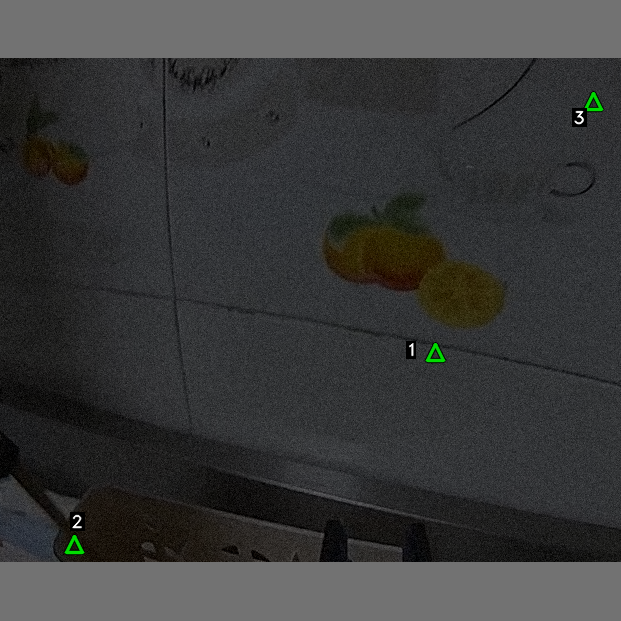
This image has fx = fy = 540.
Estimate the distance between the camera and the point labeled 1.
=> approximately 294 millimetres
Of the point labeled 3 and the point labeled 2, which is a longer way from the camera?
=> the point labeled 2
